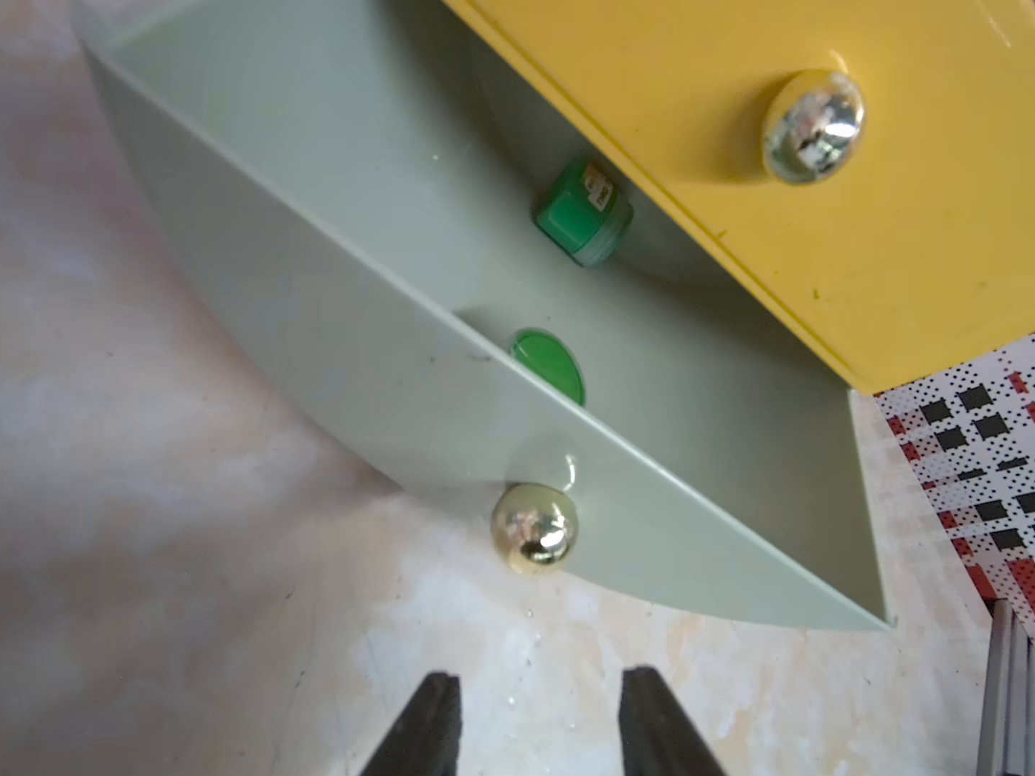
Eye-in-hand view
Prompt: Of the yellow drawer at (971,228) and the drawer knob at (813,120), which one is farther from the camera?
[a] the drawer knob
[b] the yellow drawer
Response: [b]

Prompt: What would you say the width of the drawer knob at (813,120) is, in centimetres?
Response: 2.0 cm

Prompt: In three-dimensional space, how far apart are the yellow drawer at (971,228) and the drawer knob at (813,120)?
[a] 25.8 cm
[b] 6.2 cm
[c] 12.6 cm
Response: [b]

